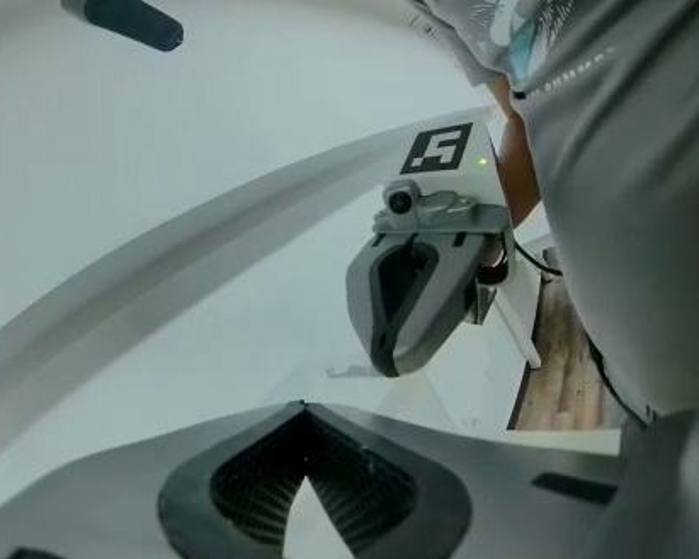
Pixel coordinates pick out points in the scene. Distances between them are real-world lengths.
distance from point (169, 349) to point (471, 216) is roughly 619 mm
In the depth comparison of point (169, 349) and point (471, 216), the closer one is point (471, 216).
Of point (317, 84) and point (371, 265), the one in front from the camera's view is point (371, 265).
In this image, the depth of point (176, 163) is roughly 424 mm.
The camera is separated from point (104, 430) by 356 mm.
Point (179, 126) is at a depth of 438 mm.
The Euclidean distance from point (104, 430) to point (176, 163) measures 609 mm.
